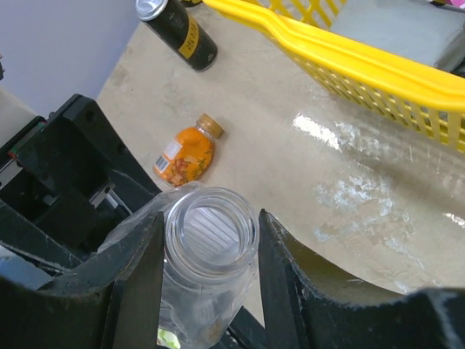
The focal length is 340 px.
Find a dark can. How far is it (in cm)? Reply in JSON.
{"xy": [160, 10], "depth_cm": 45.6}
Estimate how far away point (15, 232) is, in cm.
20.3
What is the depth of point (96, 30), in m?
0.678
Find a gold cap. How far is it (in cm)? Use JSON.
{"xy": [205, 121], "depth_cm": 51.4}
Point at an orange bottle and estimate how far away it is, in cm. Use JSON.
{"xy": [184, 160], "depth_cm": 50.4}
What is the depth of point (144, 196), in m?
0.250
